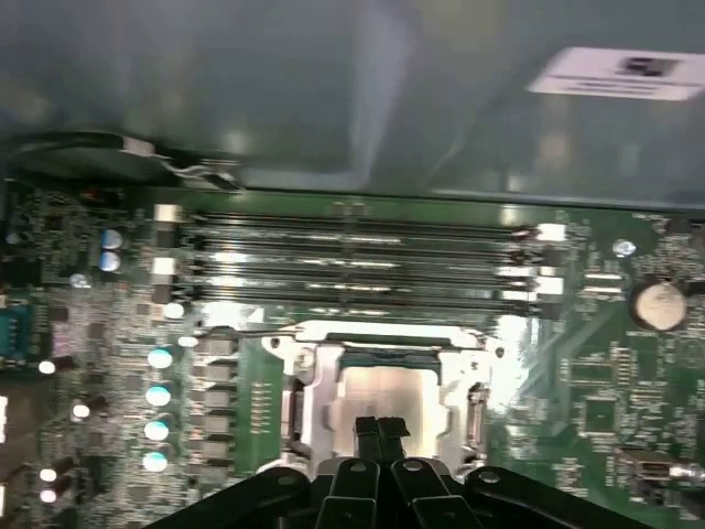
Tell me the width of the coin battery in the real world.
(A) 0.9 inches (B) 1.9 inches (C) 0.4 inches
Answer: A
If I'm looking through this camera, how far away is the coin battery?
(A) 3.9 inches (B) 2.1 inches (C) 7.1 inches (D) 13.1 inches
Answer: C
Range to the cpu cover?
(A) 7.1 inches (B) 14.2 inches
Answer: A
